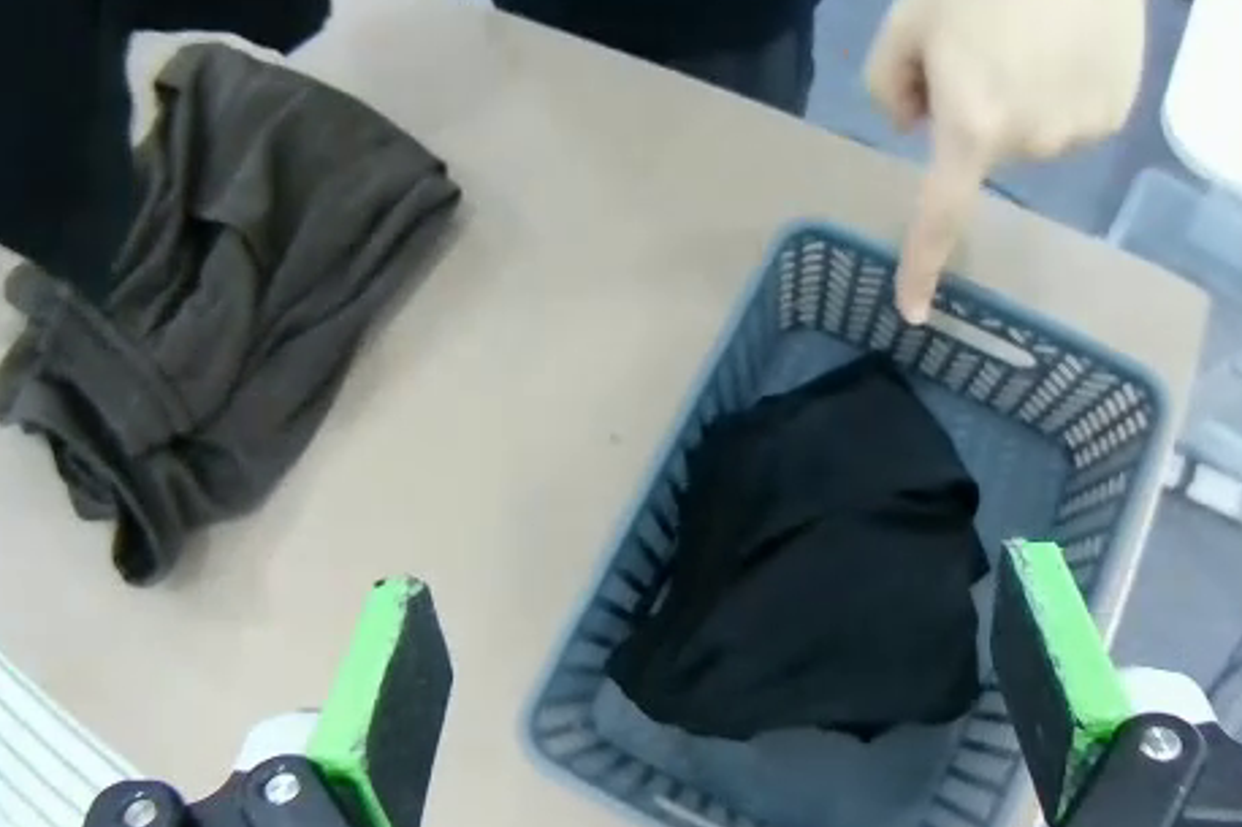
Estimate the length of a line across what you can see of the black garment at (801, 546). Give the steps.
True size ≈ 14.7 cm
Opposite edges: (679, 546), (980, 546)
Size in pixels = 980 - 679 = 301 px
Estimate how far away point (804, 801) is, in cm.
51.5
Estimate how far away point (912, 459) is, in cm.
46.1
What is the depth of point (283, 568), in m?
0.559
